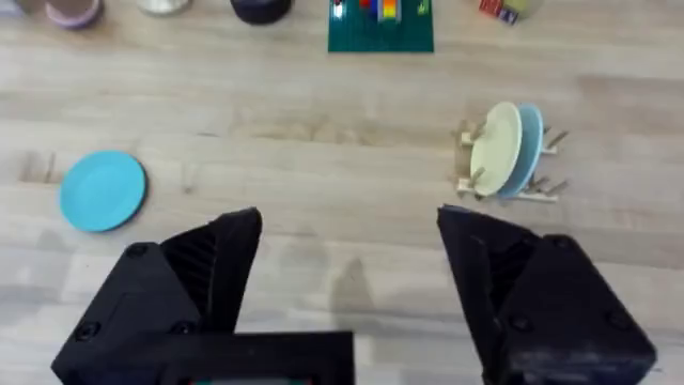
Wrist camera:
For this image, determine the depth of the spot at pixel (280, 17). Report lengths in cm.
Answer: 61.3 cm.
What distance is there between the spot at pixel (362, 165) and the spot at pixel (284, 277), in cm?
Answer: 18.2 cm.
Using depth, how far is the pale blue plate at (530, 144) from the spot at pixel (446, 366), in cm?
Answer: 27.6 cm.
How far from the spot at pixel (73, 191) is the cream plate at (497, 150), in cm?
Answer: 55.7 cm.
Point to a dish rack, then give the depth in cm.
Answer: (511, 187), 44.9 cm
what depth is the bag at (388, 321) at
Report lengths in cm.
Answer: Not in this picture.
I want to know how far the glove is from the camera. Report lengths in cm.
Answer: Not in frame.
